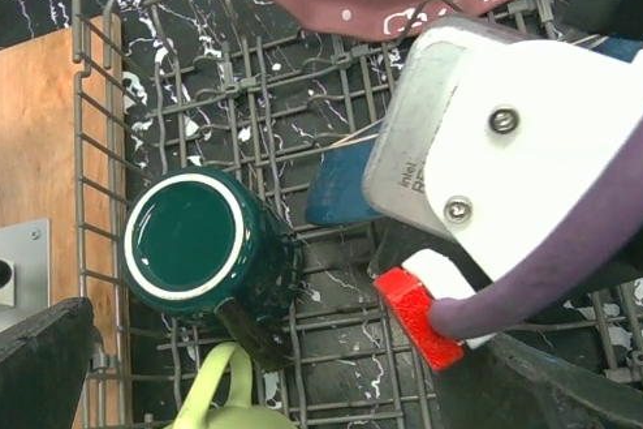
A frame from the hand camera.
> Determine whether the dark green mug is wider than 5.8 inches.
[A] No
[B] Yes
[A] No
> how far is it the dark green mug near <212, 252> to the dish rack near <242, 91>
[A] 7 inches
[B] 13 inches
[A] 7 inches
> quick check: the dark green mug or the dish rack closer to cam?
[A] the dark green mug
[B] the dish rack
[A] the dark green mug
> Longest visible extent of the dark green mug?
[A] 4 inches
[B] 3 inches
[A] 4 inches
